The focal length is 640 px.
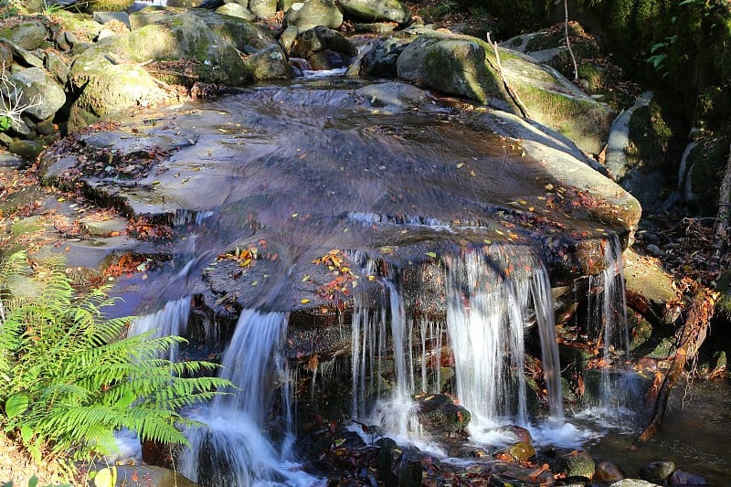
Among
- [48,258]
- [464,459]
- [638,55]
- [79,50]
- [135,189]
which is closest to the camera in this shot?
[464,459]

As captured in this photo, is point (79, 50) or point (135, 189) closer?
point (135, 189)

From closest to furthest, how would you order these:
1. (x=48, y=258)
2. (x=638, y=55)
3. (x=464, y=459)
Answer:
(x=464, y=459)
(x=48, y=258)
(x=638, y=55)

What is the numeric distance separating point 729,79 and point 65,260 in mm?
10439

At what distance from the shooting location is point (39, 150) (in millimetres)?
13203

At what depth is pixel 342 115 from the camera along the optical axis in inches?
466

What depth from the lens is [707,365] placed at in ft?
25.8

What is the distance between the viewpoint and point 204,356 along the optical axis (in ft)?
21.8

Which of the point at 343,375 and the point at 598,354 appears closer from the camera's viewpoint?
the point at 343,375

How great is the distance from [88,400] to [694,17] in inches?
447

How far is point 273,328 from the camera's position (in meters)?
6.34

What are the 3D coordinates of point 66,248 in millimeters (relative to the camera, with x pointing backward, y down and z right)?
(-7914, 57, -3724)

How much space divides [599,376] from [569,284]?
1.19 metres

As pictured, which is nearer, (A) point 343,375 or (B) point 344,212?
(A) point 343,375

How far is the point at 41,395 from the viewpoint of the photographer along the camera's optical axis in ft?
13.5

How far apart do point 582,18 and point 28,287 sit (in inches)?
493

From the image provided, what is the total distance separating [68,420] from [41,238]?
502cm

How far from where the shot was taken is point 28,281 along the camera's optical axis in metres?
7.02

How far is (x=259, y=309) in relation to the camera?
6.45 m

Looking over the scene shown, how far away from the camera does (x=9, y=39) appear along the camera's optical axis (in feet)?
51.9

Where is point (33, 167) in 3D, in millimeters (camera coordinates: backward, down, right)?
(-10984, -1310, -5737)

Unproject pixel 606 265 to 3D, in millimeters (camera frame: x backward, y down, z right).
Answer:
(-7512, 259, 2844)

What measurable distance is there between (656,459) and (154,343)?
4952 mm
